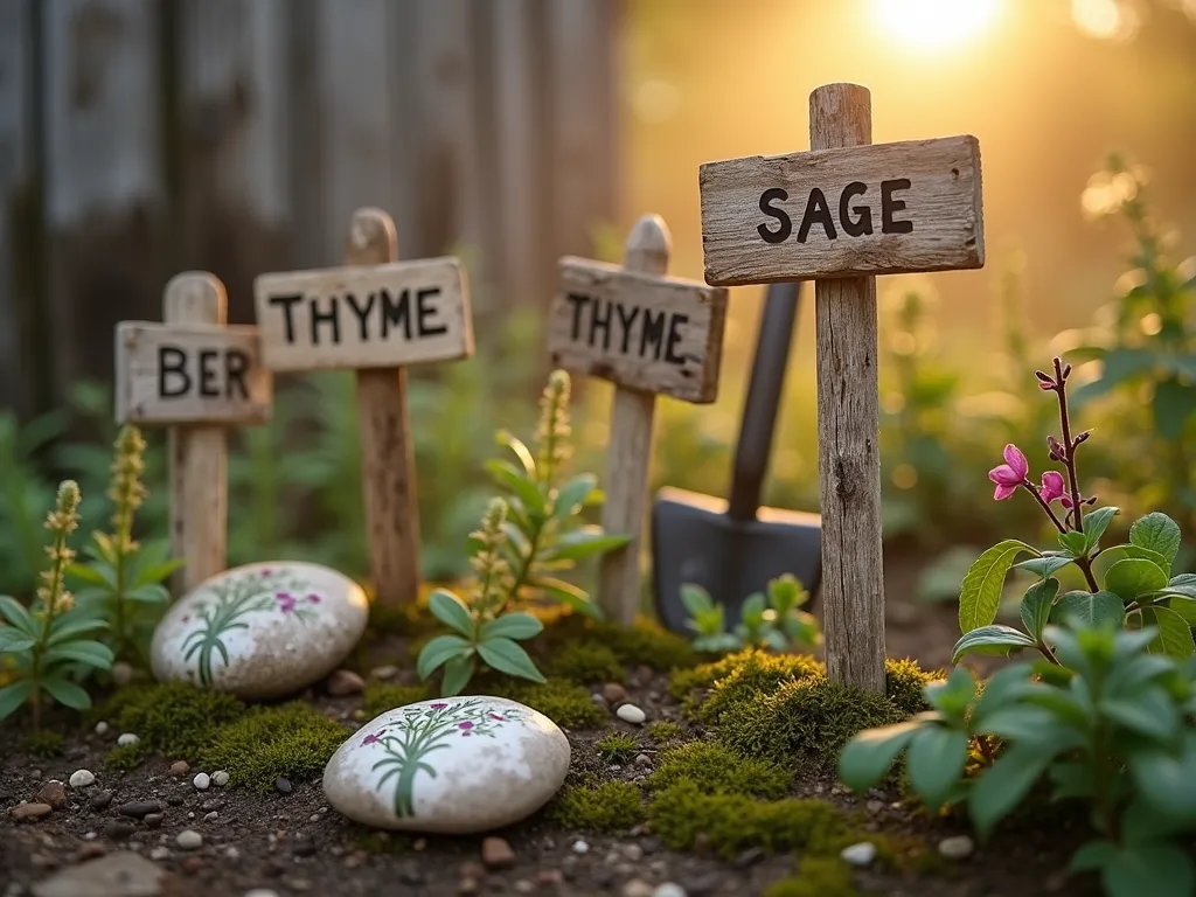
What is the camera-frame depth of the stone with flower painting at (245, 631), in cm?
92.7
